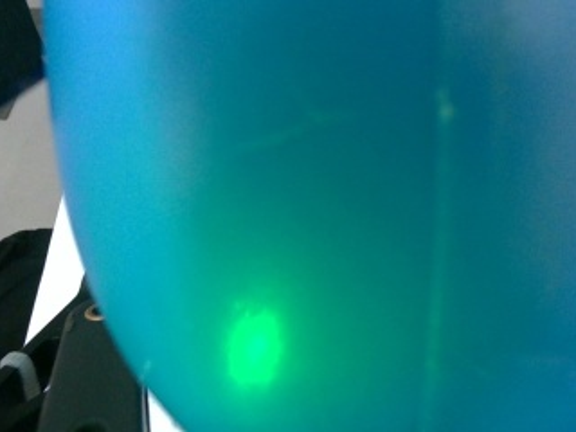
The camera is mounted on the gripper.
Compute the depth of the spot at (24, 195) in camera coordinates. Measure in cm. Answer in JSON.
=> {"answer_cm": 102.7}
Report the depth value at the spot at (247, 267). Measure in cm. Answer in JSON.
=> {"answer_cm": 5.7}
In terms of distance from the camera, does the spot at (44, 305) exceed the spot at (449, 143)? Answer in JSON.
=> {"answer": true}
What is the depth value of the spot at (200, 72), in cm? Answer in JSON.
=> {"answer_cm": 5.1}
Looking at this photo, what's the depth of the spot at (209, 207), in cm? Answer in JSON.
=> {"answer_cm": 5.6}
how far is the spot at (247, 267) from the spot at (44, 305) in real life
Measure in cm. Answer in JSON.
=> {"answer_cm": 23.2}
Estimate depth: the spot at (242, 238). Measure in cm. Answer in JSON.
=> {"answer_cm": 5.6}
